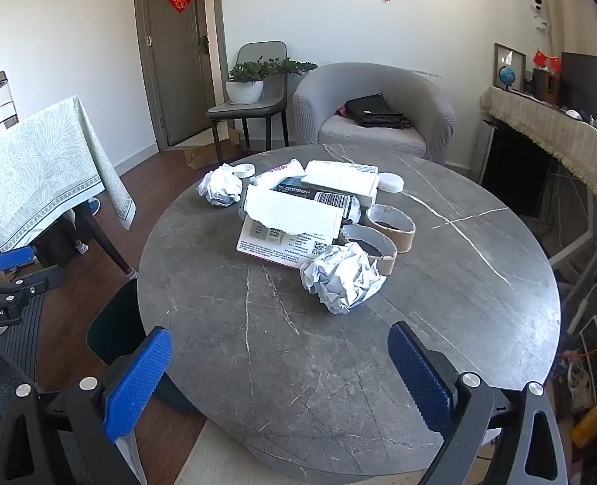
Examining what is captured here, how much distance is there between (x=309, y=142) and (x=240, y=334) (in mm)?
1079

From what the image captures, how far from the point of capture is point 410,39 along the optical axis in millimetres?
1134

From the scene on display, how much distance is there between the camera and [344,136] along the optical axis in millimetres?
1066

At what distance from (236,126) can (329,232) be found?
6.258 feet

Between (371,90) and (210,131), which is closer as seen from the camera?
(371,90)

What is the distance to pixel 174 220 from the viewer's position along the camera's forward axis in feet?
0.947

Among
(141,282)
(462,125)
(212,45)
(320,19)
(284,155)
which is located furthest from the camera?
(212,45)

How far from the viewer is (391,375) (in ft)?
0.486

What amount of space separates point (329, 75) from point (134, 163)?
5.774 ft

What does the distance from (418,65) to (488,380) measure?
5.561ft

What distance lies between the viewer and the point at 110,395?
0.183 feet

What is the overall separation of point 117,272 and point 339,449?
1.144m

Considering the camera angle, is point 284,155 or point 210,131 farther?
point 210,131

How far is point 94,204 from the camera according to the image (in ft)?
4.621

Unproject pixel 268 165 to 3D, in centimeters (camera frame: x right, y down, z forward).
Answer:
(-4.5, -11.9, 40.0)

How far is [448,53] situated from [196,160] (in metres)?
1.808

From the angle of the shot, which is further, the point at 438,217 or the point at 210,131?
the point at 210,131

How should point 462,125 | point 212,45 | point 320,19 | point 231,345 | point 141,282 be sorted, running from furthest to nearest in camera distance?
point 212,45 > point 462,125 > point 320,19 > point 141,282 > point 231,345

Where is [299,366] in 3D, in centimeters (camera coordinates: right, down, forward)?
(0.2, 7.8, 15.6)

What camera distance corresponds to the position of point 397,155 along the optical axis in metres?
0.440

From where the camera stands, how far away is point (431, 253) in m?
0.237

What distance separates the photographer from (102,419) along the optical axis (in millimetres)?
47

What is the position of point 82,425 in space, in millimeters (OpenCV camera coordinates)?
(-55, 48, 39)
